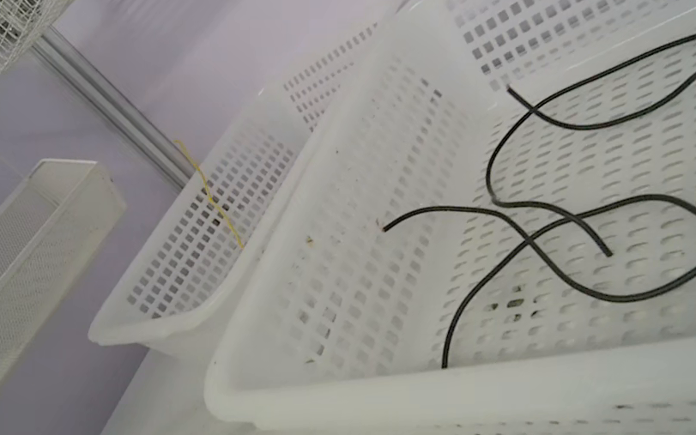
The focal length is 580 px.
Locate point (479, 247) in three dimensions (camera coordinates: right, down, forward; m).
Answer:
(0.082, 0.018, 0.370)

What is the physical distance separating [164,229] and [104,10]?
0.29 m

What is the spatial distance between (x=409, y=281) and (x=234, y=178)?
0.33 m

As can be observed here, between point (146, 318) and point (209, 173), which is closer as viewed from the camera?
point (146, 318)

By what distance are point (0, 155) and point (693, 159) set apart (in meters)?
0.71

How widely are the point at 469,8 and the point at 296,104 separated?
281mm

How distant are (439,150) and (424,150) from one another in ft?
0.05

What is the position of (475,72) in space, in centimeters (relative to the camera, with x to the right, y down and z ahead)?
(10.1, -10.8, 46.5)

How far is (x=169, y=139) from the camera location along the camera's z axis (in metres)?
0.83

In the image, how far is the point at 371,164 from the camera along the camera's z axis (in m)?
0.39

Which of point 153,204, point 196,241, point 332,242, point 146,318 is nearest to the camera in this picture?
point 332,242

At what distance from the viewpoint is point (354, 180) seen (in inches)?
15.03

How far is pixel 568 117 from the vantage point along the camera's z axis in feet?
1.29

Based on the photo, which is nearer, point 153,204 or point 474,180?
point 474,180

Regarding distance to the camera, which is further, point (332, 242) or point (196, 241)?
point (196, 241)

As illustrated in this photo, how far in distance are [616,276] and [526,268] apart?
0.06 meters

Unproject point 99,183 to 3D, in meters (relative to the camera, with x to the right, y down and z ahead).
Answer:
(-0.263, -0.034, 0.603)

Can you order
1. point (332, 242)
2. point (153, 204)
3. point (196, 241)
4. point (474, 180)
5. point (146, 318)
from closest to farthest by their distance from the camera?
point (332, 242)
point (474, 180)
point (146, 318)
point (196, 241)
point (153, 204)

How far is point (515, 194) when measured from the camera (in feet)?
1.24

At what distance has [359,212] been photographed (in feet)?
1.22

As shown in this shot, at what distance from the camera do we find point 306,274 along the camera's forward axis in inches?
13.14

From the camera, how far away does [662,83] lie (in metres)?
0.35

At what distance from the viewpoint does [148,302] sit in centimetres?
55.8
